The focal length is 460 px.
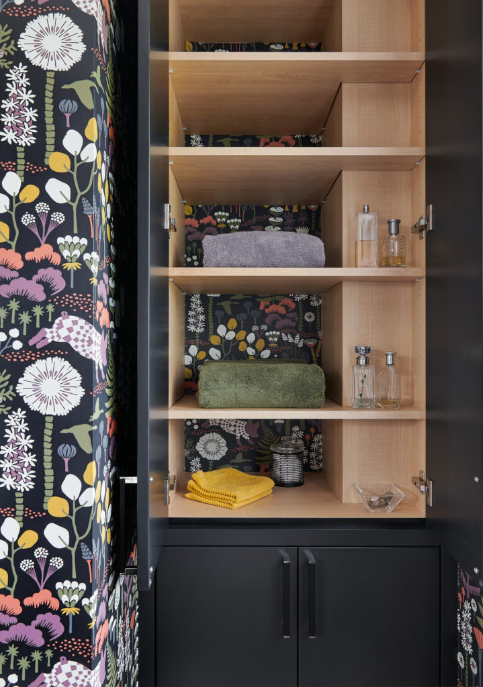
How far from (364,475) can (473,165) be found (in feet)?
2.84

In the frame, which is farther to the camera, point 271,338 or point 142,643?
point 271,338

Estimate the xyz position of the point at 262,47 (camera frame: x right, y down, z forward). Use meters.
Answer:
(0.08, -1.07, 1.66)

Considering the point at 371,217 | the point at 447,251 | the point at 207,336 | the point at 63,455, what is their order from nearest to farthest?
the point at 63,455 < the point at 447,251 < the point at 371,217 < the point at 207,336

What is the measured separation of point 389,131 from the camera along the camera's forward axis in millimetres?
1364

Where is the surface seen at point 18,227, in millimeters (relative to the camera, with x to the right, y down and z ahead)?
(-420, -220, 873)

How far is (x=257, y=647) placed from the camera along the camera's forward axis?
118 cm

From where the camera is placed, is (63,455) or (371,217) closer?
(63,455)

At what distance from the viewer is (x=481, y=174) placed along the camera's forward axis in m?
0.90

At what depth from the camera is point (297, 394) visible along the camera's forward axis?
1.32 meters

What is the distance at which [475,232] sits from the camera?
36.6 inches

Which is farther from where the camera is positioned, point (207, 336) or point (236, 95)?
point (207, 336)

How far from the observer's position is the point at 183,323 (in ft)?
5.39

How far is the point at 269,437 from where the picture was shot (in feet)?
5.46

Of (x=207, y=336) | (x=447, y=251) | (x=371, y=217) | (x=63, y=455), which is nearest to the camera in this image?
(x=63, y=455)

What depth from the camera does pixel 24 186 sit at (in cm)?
88

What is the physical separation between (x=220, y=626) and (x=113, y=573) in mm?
375

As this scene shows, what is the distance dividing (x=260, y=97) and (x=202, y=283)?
603 mm

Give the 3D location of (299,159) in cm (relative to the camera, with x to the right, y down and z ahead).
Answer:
(16, -51, 129)

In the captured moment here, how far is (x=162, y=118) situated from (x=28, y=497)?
87 cm

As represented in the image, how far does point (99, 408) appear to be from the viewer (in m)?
0.90

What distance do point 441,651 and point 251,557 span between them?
535mm

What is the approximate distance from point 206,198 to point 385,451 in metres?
1.02
